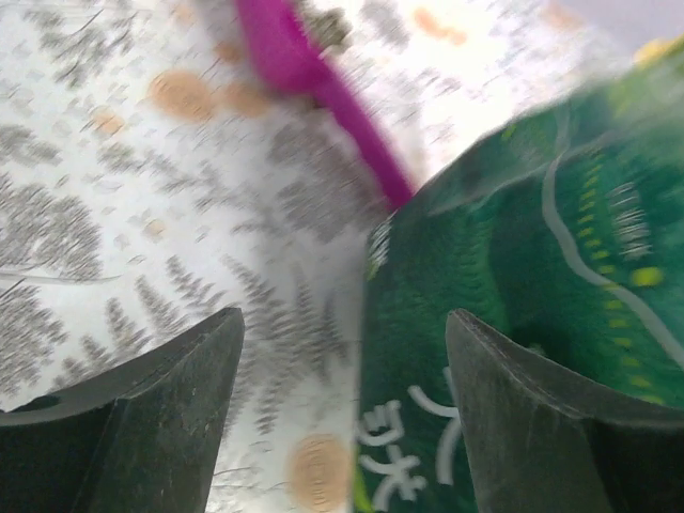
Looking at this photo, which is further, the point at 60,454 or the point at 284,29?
the point at 284,29

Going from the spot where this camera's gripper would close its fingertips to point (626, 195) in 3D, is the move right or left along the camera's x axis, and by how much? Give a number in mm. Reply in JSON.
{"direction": "right", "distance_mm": 89}

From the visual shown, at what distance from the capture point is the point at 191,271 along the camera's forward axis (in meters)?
0.251

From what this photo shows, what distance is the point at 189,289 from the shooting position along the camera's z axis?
247 millimetres

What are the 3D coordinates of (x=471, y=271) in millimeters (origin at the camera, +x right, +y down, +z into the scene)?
(53, 6, 186)

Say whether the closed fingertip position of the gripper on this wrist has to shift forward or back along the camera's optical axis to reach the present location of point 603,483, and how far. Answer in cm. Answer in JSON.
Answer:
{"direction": "back", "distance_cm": 9.1}

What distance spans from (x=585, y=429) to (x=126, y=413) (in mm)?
70

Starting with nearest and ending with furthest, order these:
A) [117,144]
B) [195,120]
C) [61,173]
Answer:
1. [61,173]
2. [117,144]
3. [195,120]

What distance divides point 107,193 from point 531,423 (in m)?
0.236

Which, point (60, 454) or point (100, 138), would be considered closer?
point (60, 454)

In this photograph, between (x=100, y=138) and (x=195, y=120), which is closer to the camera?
(x=100, y=138)

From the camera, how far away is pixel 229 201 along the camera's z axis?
0.278m

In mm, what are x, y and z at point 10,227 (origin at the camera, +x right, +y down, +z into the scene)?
(-155, -14, 216)

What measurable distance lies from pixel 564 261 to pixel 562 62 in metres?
0.556

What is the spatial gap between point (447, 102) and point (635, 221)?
32.2 cm

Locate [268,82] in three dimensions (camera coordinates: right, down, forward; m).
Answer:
(-0.049, -0.115, 0.307)

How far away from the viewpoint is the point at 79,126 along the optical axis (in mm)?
250

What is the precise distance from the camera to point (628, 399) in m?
0.079

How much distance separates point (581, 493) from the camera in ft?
0.209

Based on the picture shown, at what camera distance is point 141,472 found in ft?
0.261

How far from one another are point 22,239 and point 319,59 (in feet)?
0.631

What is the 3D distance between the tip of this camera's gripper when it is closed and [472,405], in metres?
0.049

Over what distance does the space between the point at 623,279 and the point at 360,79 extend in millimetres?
295

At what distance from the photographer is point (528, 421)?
3.23 inches

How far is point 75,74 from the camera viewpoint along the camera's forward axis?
0.854 ft

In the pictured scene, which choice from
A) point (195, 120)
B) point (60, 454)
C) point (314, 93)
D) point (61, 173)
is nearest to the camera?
point (60, 454)

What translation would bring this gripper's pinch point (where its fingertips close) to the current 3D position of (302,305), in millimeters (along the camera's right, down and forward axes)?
(-24, 9, 127)
